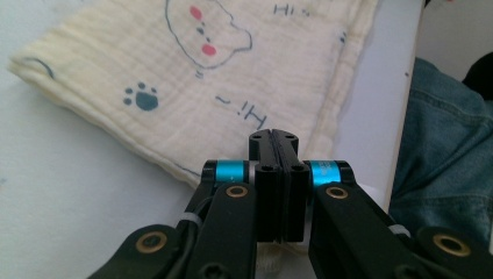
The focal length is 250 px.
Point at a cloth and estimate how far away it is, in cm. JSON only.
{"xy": [187, 72], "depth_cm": 13.3}
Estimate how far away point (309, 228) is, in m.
0.078
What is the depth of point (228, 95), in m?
0.136
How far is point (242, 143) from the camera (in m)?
0.106
